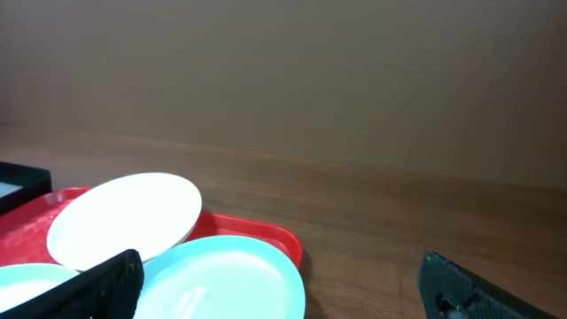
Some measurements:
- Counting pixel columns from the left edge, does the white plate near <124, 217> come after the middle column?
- no
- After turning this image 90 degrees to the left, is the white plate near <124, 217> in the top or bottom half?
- bottom
